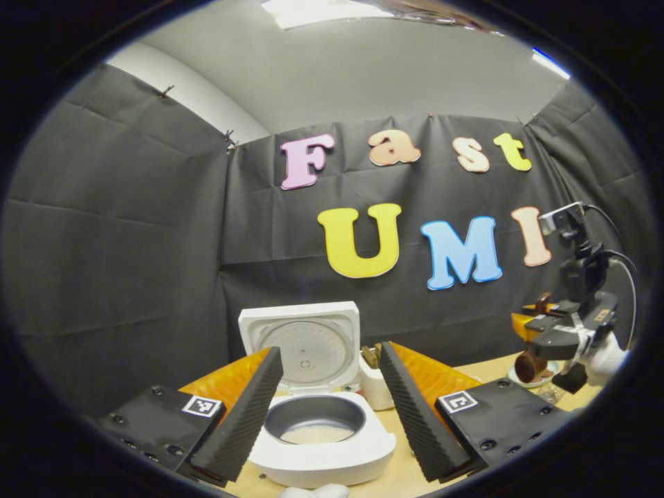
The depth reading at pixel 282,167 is 109.3cm.
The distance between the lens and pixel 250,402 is 7.6cm.
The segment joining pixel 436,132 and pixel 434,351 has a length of 124.9cm.
